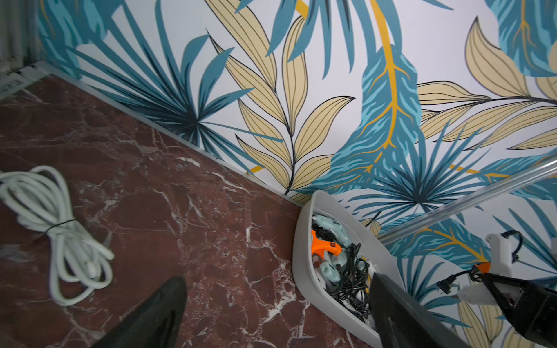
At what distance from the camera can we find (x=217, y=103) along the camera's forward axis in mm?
461

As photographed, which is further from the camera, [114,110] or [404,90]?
[404,90]

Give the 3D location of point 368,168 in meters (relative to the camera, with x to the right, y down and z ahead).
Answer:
(0.288, -0.015, 0.622)

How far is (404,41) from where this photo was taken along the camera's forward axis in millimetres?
389

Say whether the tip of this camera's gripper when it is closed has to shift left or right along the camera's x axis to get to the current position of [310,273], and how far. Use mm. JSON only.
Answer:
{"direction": "right", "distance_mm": 70}

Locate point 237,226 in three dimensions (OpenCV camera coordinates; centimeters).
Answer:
(-9.8, 12.1, 46.8)

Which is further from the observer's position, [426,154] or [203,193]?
[426,154]

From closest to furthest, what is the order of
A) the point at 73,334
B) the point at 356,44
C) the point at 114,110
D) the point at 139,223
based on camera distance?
the point at 73,334
the point at 139,223
the point at 356,44
the point at 114,110

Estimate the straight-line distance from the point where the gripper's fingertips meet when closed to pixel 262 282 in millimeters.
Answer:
387

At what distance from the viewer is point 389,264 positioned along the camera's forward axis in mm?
747

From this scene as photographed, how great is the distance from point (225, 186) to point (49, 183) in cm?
30.1

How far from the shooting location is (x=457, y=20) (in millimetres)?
368

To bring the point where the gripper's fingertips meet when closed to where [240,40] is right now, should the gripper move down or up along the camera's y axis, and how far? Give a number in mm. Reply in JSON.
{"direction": "up", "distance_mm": 291}

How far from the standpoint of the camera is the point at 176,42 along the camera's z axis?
377 mm

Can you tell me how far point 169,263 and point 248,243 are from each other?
6.87 inches

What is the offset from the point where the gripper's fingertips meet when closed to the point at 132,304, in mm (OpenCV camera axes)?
(-211, 128, 186)

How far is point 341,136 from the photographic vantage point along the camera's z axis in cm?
53.9

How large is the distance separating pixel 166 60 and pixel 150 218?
0.296 meters

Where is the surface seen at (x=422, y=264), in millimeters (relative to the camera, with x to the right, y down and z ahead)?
(561, 331, 756)

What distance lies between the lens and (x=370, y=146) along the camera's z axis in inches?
22.18

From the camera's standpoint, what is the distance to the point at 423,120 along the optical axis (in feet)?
1.686

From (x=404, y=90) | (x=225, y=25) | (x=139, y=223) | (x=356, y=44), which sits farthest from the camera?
(x=404, y=90)

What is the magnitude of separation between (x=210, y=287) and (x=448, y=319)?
780 millimetres

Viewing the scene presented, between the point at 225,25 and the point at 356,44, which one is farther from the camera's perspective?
the point at 356,44

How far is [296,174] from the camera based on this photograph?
630 millimetres

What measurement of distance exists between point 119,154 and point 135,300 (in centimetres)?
24.9

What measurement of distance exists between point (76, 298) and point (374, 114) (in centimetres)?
63.0
